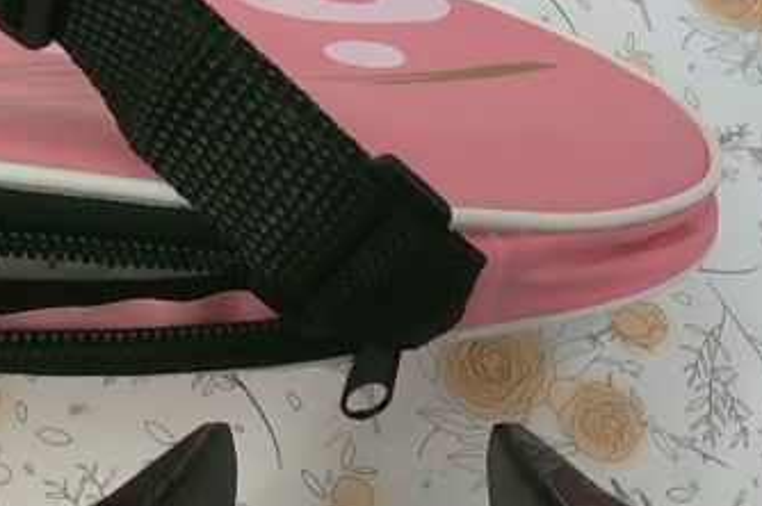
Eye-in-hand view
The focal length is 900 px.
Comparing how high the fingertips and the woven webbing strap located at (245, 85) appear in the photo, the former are lower.
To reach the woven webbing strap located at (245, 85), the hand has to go left.
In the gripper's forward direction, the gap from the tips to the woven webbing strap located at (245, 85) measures 0.012 m.
